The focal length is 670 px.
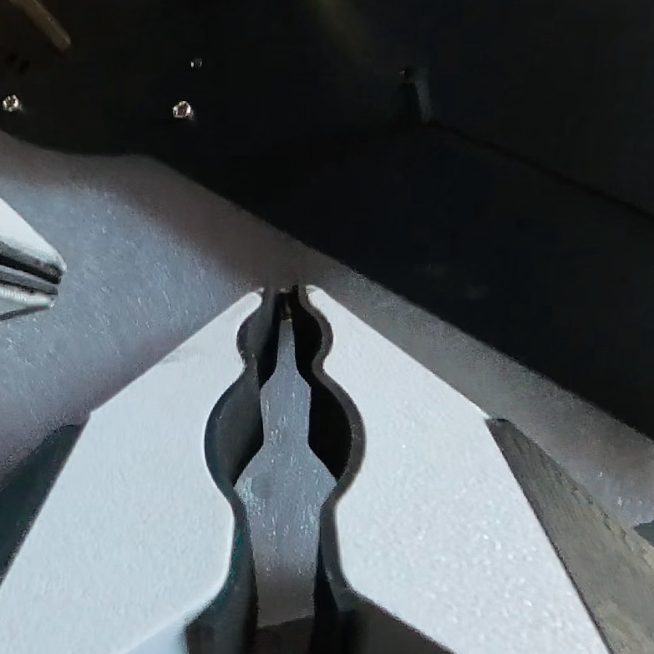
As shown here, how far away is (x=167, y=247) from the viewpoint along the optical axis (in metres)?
0.17

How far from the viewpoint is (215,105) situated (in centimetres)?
17.4

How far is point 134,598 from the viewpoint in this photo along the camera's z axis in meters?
0.07

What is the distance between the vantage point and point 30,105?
19.0 cm
